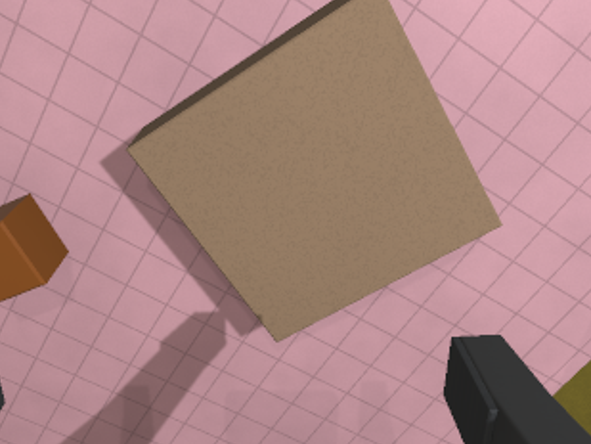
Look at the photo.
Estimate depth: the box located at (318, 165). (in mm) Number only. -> 211
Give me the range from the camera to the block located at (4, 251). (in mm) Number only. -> 223
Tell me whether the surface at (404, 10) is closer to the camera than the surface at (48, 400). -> Yes.
